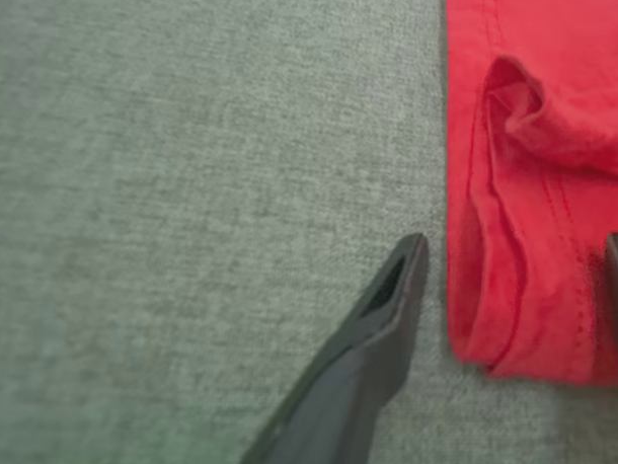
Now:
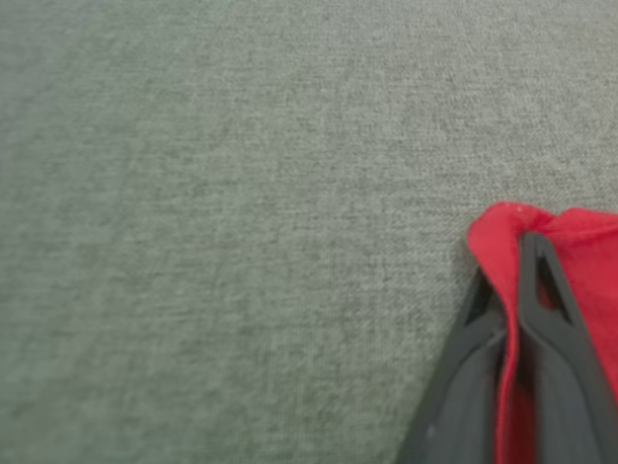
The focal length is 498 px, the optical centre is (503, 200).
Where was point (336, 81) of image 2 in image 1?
out of view
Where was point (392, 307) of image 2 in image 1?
[312, 2]
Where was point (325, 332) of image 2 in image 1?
[268, 0]
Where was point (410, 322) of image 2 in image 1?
[321, 9]
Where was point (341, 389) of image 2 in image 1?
[271, 21]
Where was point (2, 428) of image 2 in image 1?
out of view
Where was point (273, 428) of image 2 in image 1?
[227, 22]
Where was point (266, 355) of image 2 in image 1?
out of view
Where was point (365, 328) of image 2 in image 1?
[292, 4]
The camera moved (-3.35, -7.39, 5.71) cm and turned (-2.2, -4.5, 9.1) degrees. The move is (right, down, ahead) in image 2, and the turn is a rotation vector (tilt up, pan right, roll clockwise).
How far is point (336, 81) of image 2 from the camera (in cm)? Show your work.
In image 1: out of view, so can't triangulate
Estimated depth ≈ 13.3 cm
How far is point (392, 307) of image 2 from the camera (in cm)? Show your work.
In image 1: (312, 2)
Lens distortion: small
Corrected for the turn = (312, 2) rotated by (2.2, 4.5, -9.1) degrees = (323, 15)
Shift in y = 15 − 307 = -292 px
Pixels from centre = 15 − 200 = -185 px
Depth = (focal length × move down − pixels from centre × move ahead) / shift = (498 × (-7.39) − (-185) × 5.71) / (-292) = (-3680.22 − (-1056.35)) / (-292) = -2623.87 / (-292) = 9.0 cm
